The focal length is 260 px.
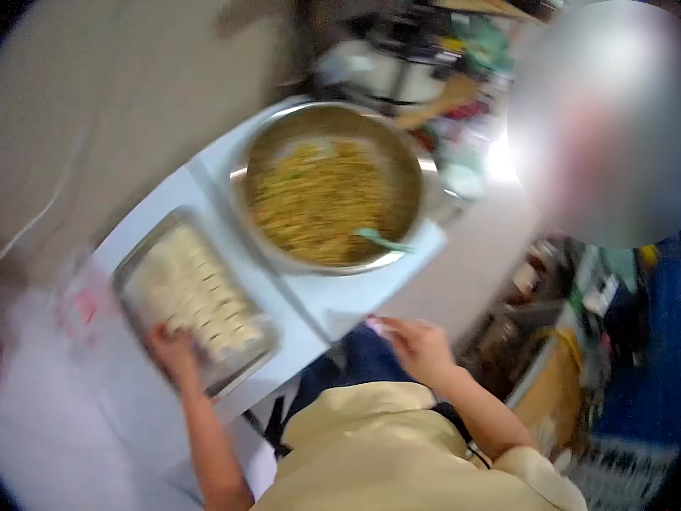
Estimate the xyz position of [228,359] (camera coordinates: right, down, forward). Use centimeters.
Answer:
(-20.7, 19.2, 42.7)

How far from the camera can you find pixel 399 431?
0.993 feet

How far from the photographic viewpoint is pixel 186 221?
0.453m

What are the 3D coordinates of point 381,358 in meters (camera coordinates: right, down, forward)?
(0.080, 0.196, 0.468)

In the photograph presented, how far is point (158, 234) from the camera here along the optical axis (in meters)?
0.434

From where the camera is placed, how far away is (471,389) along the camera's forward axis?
297mm

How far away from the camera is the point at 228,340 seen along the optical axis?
43.3cm

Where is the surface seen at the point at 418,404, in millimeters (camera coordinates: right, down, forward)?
(128, 240, 360)

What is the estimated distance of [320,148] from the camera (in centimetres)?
54.7

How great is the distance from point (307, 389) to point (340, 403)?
156 millimetres

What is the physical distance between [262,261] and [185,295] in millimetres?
168

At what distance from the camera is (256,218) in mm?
478

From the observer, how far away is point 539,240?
1371 mm

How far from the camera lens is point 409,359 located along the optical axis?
1.056ft
